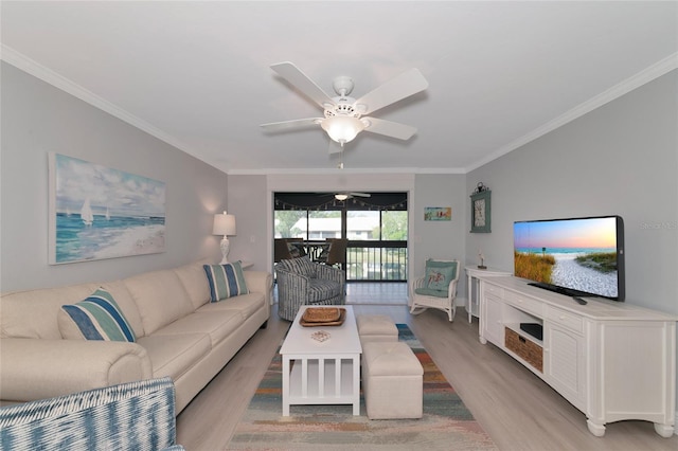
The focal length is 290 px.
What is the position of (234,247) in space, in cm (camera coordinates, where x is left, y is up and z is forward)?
(181, -38, 498)

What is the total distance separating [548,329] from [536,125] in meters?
1.97

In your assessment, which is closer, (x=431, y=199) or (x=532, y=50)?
(x=532, y=50)

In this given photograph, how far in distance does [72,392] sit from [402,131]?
7.64ft

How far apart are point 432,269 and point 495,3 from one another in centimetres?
363

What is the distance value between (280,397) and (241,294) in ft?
5.08

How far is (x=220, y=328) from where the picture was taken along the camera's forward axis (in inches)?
96.3

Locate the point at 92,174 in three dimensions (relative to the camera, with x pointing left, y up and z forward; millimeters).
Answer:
(1942, 405, 2258)

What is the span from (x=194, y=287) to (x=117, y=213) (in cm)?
101

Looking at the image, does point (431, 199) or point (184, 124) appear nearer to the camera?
point (184, 124)

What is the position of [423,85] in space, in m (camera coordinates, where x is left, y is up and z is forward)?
(-0.44, 0.74, 1.50)

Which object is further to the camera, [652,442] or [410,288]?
[410,288]

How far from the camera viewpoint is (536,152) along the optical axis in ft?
10.2

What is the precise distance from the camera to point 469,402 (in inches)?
85.7

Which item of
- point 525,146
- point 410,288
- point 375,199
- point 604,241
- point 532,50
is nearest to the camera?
point 532,50

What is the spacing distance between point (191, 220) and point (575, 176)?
4.29m

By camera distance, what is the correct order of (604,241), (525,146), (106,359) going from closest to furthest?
(106,359)
(604,241)
(525,146)

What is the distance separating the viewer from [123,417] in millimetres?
1035

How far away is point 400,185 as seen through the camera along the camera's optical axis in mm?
4848

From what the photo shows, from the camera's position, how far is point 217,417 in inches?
78.9

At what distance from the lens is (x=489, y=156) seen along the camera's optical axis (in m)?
4.02

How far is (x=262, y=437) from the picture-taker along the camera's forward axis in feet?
5.90

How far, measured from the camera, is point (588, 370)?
186cm
